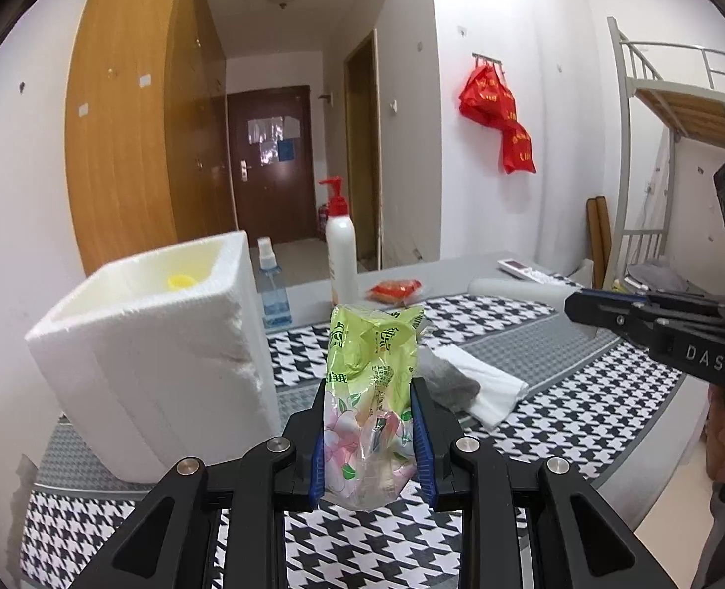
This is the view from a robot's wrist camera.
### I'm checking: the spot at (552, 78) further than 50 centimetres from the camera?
Yep.

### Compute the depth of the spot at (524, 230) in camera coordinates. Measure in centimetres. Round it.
165 centimetres.

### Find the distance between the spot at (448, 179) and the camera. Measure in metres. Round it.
1.38 metres.

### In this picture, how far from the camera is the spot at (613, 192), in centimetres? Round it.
168 centimetres.

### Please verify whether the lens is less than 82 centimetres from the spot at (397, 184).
Nope.

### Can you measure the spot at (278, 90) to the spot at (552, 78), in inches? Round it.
120 inches.

